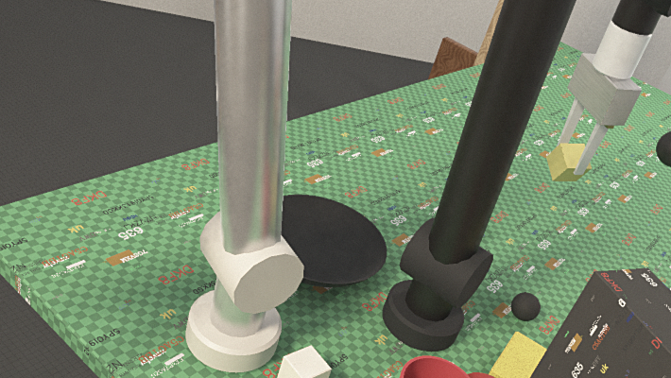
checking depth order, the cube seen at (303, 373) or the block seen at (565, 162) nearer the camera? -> The cube.
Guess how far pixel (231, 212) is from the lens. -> 630 mm.
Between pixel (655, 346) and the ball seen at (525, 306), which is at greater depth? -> The ball seen at (525, 306).
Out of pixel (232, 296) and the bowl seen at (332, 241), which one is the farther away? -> The bowl seen at (332, 241).
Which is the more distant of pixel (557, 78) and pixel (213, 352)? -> Pixel (557, 78).
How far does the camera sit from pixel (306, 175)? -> 1097 mm.
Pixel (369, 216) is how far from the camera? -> 1044 mm.
